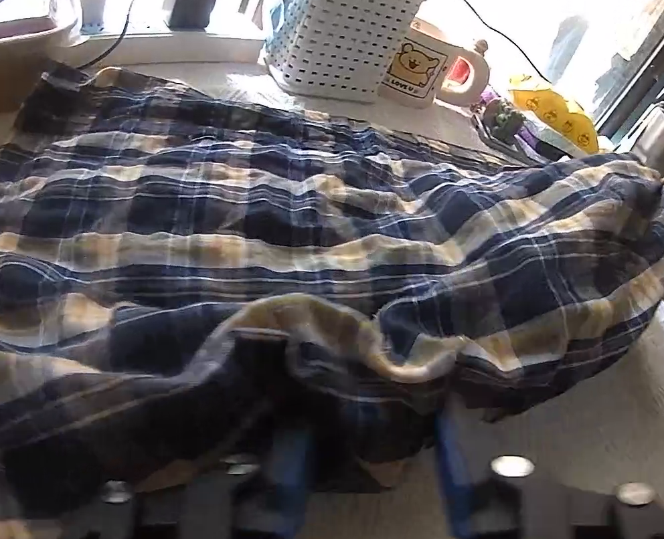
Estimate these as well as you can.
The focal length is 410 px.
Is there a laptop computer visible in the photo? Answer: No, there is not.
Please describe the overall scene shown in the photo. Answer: A rumpled plaid cloth in dark blue, tan and white is spread across a pale surface, with the dark jaws of a gripper at the bottom edge. Several items stand behind the cloth, including a white perforated container and a mug with a cartoon bear on it. Bright light comes in from the background.
depth of the surface at <533, 81>
Answer in a sentence. Answer: It's about 44.1 centimetres away.
Along the viewing direction, how far away is the point at <220, 241>? Tell me briefly. Answer: Maybe 15.1 centimetres.
What distance separates the surface at <146, 318> from the camera? Tell me briefly. Answer: 11.3 centimetres.
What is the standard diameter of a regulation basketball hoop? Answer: 18 inches (about 46 centimetres).
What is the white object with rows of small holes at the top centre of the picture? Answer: It is a white perforated container resembling a basket.
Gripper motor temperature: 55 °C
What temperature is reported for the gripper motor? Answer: The gripper motor temperature is reported as 55 °C.
